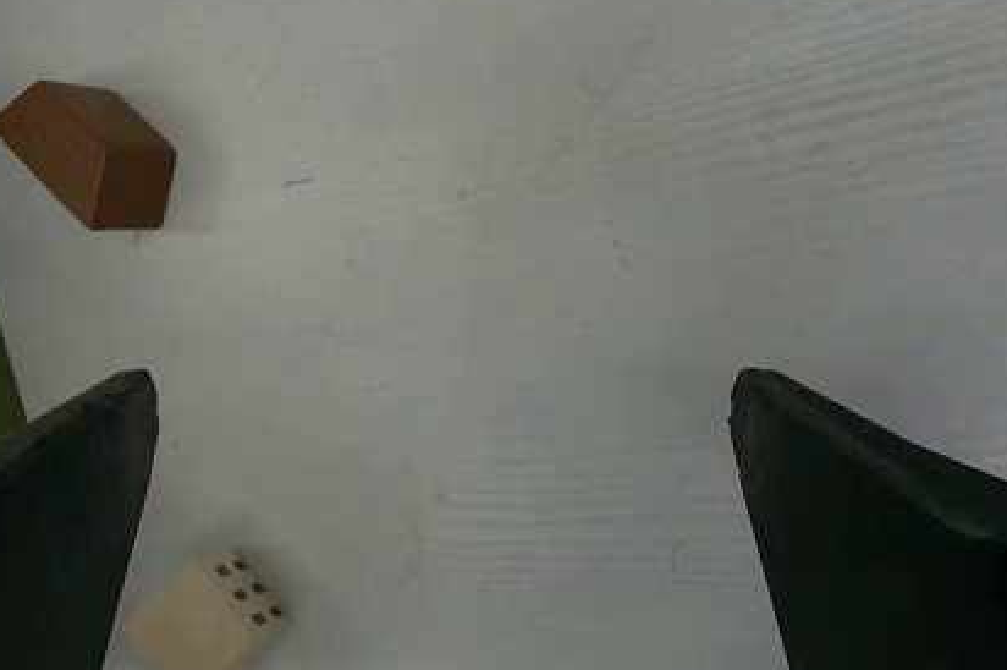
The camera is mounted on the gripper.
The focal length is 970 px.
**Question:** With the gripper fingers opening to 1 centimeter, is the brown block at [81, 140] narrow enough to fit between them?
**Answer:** nope

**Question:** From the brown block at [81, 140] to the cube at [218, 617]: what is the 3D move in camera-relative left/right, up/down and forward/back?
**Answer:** right by 3.5 centimeters / down by 14.1 centimeters / forward by 1.5 centimeters

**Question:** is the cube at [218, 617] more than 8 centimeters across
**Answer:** nope

